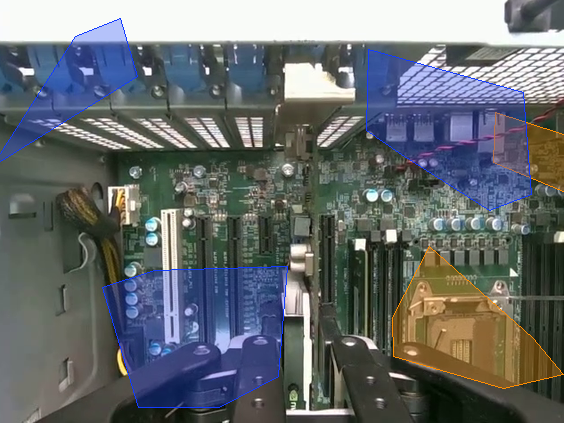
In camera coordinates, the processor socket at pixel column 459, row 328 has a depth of 0.243 metres.
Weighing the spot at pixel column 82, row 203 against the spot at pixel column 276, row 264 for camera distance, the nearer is the spot at pixel column 82, row 203.
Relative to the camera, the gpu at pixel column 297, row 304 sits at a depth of 0.137 metres.
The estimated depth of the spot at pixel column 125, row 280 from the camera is 0.227 metres.
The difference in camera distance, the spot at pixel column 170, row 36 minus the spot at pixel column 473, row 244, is -0.160 metres.
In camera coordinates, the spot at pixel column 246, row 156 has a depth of 0.234 metres.
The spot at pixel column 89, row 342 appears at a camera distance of 0.199 metres.
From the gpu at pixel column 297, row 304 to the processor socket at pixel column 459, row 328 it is 0.165 metres.
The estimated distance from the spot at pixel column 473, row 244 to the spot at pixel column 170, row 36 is 0.235 metres.
